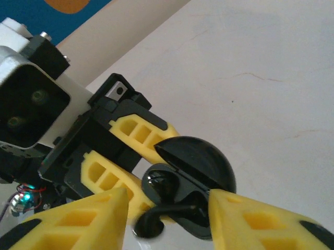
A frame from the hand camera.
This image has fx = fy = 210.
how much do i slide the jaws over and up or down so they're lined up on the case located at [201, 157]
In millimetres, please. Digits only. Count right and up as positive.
[15, 17]
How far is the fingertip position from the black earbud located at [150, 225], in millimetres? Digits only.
17
